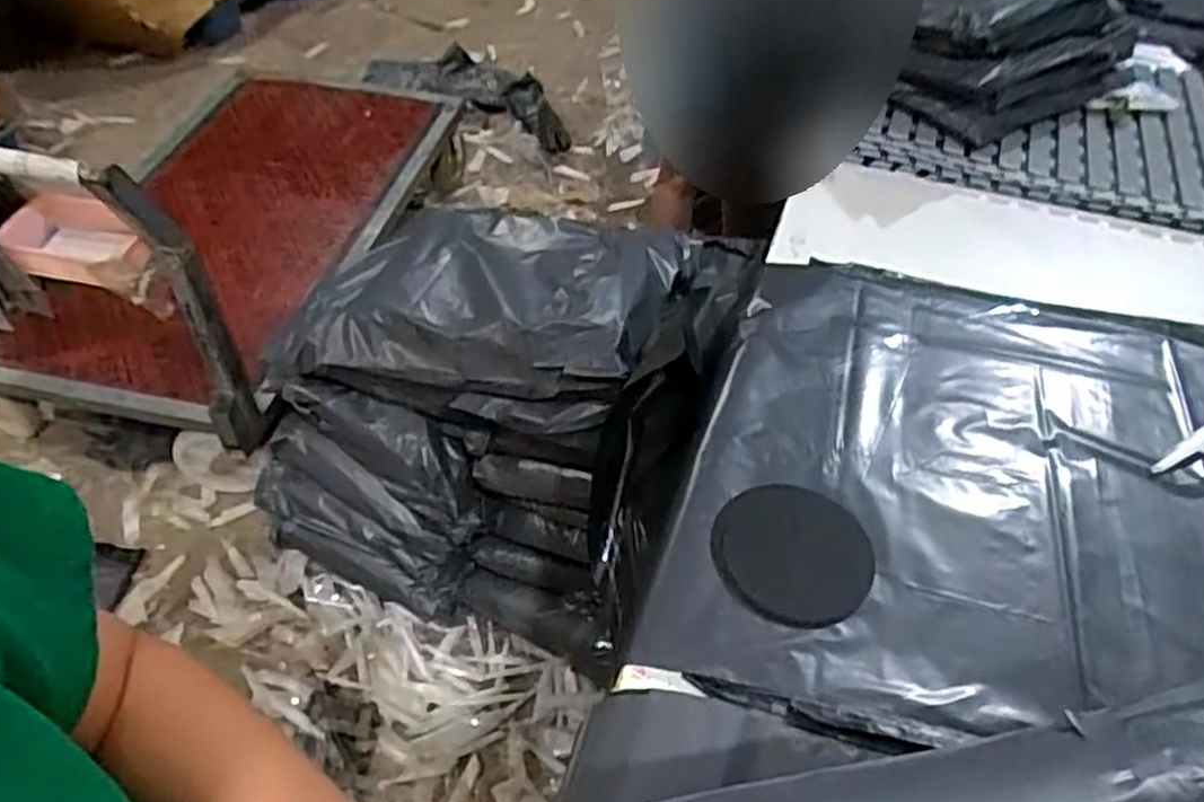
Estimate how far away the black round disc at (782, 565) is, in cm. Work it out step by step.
Edge pixels: (711, 557), (876, 557)
Actual size ≈ 14.6 cm
Apparent size = 876 - 711 = 165 px
Focal length ≈ 820 px
Distance = focal length · actual size / apparent size = 820 · 14.6 / 165 = 72.6 cm
